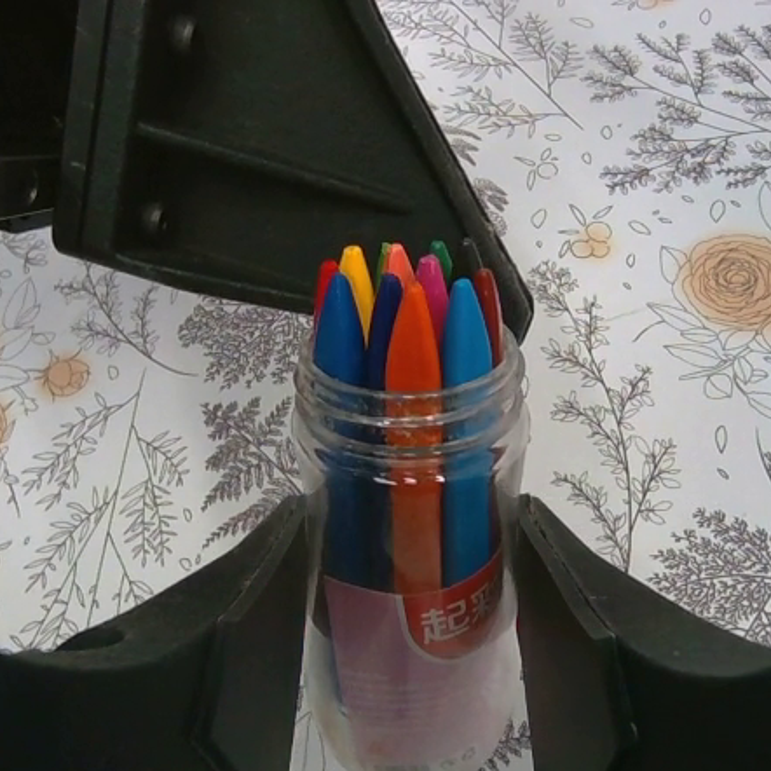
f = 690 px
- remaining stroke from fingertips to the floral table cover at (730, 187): 14 cm
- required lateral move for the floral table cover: right
